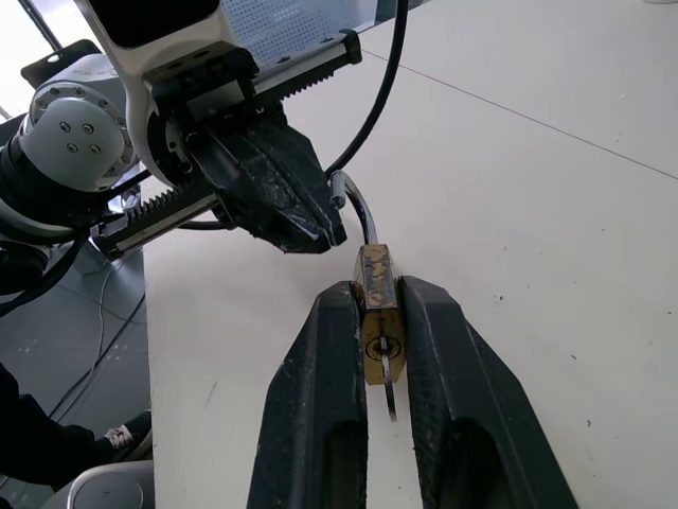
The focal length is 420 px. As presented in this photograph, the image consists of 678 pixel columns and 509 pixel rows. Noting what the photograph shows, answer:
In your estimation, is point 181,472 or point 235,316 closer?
point 181,472

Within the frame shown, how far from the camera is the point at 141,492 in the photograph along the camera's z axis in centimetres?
38.2

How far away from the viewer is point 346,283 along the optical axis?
0.094 m

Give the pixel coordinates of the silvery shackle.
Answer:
[369,224]

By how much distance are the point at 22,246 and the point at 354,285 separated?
9.52 inches

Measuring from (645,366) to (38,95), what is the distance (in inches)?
12.61

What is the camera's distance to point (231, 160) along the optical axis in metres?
0.123

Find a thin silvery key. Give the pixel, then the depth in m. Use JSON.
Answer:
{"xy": [389, 388], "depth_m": 0.096}

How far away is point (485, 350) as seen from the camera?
7.0 centimetres

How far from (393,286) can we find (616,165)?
299mm

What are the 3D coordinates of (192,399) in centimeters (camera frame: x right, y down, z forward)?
(-9.4, 9.4, 27.2)

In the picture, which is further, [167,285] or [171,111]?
[167,285]

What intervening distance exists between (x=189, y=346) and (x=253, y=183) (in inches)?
9.01

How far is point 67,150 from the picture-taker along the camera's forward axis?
0.209 m

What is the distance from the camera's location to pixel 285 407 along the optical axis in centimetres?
6.4

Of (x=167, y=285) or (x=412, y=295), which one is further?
(x=167, y=285)

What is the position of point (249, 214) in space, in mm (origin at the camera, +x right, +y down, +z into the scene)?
(-24, -11, 116)

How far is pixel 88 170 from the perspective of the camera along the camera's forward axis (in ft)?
0.722

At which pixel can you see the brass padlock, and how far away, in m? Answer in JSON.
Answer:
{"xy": [375, 302], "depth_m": 0.089}

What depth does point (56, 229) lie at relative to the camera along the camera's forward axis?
0.245 metres
